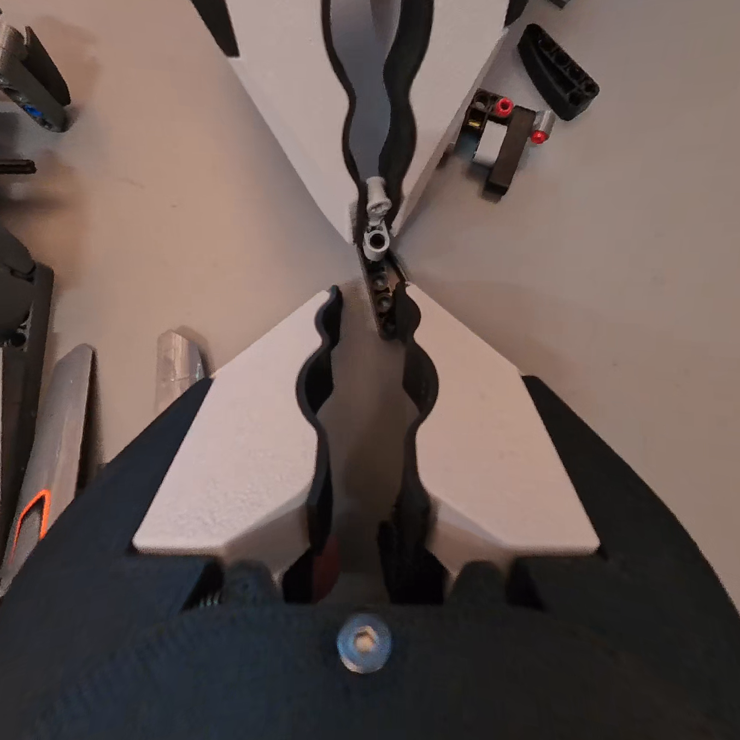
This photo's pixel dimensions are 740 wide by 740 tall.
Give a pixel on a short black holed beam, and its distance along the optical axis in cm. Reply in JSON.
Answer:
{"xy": [381, 294], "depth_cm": 15.1}

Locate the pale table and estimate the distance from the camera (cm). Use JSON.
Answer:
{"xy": [667, 322], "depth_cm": 16.3}

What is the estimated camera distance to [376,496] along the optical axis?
149 millimetres

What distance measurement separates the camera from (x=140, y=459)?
0.077 metres

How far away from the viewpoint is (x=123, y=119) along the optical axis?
6.20 inches

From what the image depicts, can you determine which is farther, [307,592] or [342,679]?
[307,592]

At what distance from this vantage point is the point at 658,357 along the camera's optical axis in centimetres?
16.1

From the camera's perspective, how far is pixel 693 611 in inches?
2.30

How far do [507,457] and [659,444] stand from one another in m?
0.111

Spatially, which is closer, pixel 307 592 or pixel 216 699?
pixel 216 699

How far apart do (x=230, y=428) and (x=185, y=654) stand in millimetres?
38

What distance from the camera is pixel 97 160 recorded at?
0.508ft

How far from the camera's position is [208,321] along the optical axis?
0.152 m

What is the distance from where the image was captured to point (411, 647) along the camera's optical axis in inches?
2.02

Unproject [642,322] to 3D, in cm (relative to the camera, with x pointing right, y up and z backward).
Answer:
(10.0, 1.9, -16.2)

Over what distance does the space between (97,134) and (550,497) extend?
7.44 inches

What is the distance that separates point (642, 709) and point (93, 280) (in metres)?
0.174

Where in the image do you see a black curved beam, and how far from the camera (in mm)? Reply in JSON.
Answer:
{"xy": [557, 71], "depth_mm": 164}

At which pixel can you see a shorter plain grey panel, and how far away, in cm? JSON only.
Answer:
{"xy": [178, 362], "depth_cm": 14.1}

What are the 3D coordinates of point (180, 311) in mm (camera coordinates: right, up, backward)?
(-66, 21, -151)
